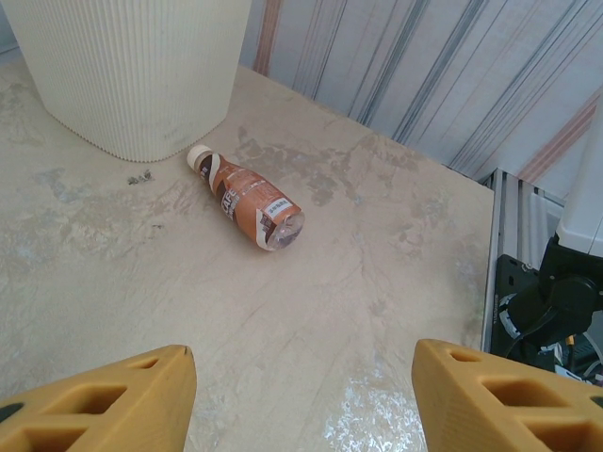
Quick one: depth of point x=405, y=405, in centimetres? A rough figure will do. 34 centimetres
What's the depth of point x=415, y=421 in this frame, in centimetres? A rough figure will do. 34 centimetres
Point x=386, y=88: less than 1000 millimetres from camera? yes
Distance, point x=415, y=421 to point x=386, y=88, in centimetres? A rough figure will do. 52 centimetres
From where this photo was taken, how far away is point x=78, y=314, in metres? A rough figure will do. 0.32 metres
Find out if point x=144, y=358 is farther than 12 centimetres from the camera no
